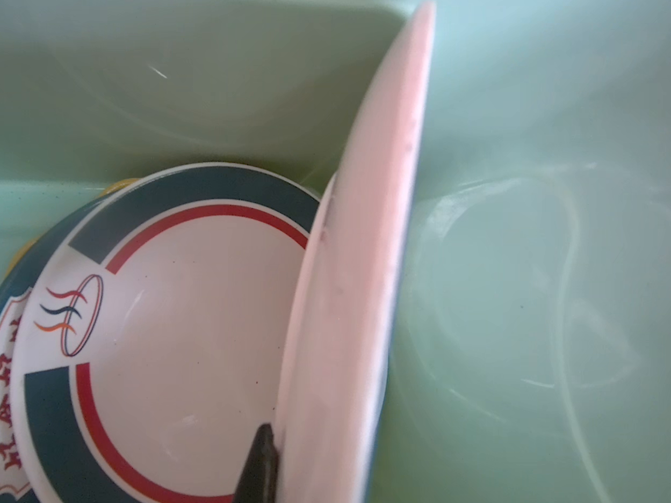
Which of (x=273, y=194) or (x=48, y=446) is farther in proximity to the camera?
(x=273, y=194)

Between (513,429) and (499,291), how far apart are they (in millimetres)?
51

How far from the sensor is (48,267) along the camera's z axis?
0.143 m

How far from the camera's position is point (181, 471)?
0.164 m

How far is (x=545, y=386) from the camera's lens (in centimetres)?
14.6

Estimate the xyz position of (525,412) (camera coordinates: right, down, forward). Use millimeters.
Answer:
(72, 57, 152)

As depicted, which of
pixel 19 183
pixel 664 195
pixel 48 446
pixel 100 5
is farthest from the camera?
pixel 19 183

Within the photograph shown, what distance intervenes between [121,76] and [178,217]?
0.244ft

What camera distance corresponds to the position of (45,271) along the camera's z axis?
0.466 feet

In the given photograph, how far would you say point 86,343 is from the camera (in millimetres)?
148

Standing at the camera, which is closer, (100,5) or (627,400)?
(100,5)

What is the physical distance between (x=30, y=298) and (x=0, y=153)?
0.204 feet

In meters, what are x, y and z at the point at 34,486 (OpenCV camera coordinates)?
(-0.121, 0.088, 0.134)

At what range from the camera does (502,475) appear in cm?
16.2

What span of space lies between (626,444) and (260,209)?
6.54 inches

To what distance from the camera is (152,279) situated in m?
0.165

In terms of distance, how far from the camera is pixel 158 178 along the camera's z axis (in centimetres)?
16.6
